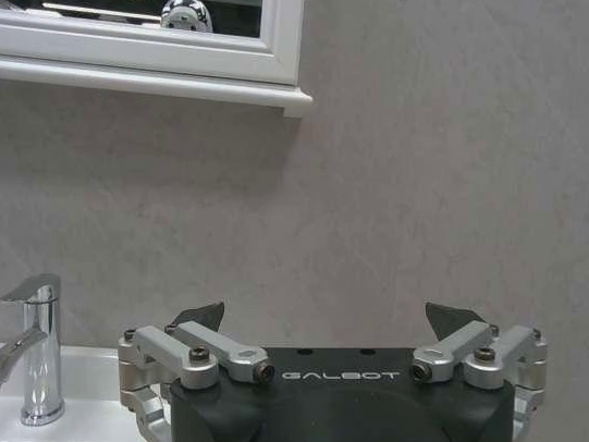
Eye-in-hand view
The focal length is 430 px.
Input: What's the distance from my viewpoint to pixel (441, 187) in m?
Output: 0.642 m
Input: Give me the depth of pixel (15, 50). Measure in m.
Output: 0.481 m
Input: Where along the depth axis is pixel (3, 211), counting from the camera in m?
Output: 0.610 m
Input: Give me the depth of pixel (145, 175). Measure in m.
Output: 0.614 m
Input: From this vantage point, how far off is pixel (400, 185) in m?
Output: 0.637 m
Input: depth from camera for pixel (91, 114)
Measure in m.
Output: 0.600 m
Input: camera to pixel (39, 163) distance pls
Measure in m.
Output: 0.605 m
